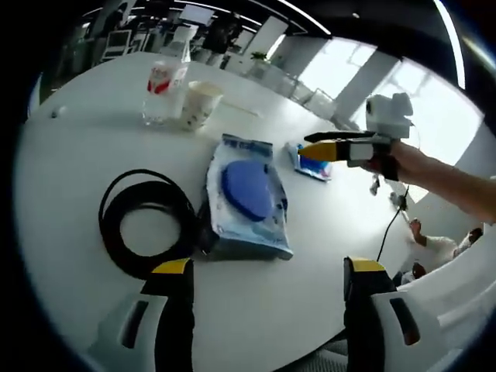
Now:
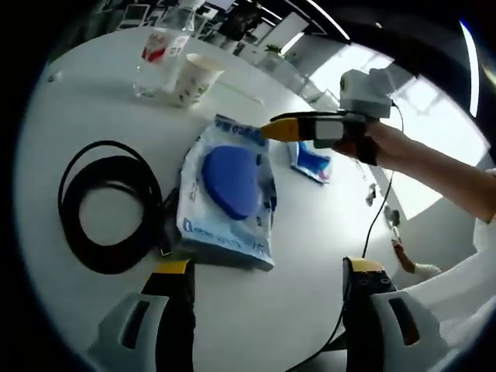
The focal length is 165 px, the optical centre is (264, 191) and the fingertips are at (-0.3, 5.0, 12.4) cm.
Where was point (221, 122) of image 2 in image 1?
[228, 140]
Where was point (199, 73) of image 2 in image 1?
[203, 99]
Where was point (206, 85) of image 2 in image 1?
[210, 109]
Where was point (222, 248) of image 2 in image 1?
[250, 243]
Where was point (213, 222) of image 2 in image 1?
[239, 225]
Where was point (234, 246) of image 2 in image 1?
[259, 241]
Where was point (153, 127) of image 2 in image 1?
[170, 152]
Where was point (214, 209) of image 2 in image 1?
[237, 215]
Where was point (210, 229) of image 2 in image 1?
[238, 231]
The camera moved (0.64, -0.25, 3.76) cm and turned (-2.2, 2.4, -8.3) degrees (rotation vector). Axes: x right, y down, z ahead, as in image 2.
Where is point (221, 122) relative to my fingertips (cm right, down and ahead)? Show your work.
Same point in image 1: (228, 140)
Lens distortion: small
Without the rotation = (228, 140) rotated by (2.2, -2.4, 8.3) degrees = (229, 127)
Shift in x = 229 - 221 = 8 px, too small to triangulate
Depth by eye ≈ 24.0 cm
Right of the camera ≈ -6.9 cm
Down from the camera ≈ -11.0 cm
Offset = (right, down, depth) - fingertips = (-6.9, -11.0, 24.0) - (-0.3, 5.0, 12.4) = (-6.6, -16.0, 11.6) cm
Between the fingers? no
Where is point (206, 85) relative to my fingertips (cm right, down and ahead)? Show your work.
Same point in image 1: (210, 109)
Lens distortion: too large to triangulate
Depth by eye ≈ 20.2 cm
Right of the camera ≈ -8.8 cm
Down from the camera ≈ -16.1 cm
Offset = (right, down, depth) - fingertips = (-8.8, -16.1, 20.2) - (-0.3, 5.0, 12.4) = (-8.5, -21.1, 7.8) cm
Between the fingers? no
